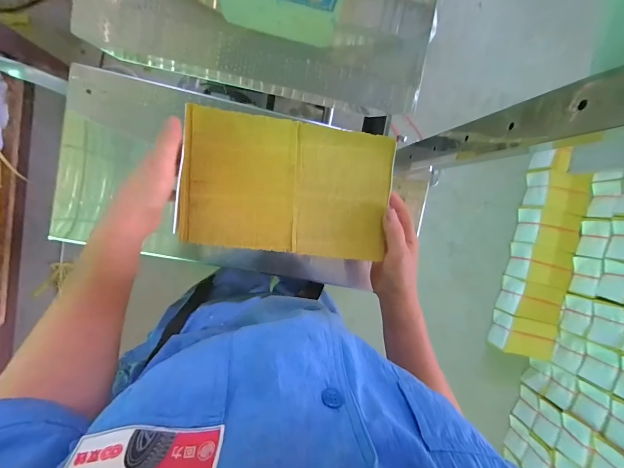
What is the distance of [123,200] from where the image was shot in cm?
29.0

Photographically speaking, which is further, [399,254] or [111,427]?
[399,254]

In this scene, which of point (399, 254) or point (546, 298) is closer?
point (399, 254)

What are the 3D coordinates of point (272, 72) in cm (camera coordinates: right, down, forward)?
(-14.1, -57.2, 110.2)

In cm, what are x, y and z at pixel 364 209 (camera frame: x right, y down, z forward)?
(6.7, -3.1, 40.1)

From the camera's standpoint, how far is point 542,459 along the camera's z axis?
1.297 m

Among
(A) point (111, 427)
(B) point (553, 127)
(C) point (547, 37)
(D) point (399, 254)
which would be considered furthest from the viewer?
(C) point (547, 37)

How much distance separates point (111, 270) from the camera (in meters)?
0.293

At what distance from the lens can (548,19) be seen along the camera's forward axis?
1.096 meters

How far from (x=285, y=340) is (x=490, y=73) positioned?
1.455 m

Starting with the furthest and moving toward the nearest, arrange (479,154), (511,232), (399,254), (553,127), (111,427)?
1. (511,232)
2. (399,254)
3. (479,154)
4. (553,127)
5. (111,427)

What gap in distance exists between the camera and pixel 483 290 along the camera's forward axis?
1.406 meters

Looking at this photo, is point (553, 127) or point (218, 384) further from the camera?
point (553, 127)

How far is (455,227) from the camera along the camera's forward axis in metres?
1.394

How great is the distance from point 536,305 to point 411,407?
1465 mm

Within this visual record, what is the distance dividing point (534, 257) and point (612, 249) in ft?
0.797

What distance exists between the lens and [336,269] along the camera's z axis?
0.627 meters

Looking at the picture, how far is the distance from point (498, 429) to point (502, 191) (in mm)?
1109

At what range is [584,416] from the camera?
1.195 metres

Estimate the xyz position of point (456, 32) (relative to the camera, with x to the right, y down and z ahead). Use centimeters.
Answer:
(59.4, -82.9, 128.0)

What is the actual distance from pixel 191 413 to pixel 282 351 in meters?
0.073

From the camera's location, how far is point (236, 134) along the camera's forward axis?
369 millimetres

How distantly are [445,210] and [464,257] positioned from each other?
0.230 m
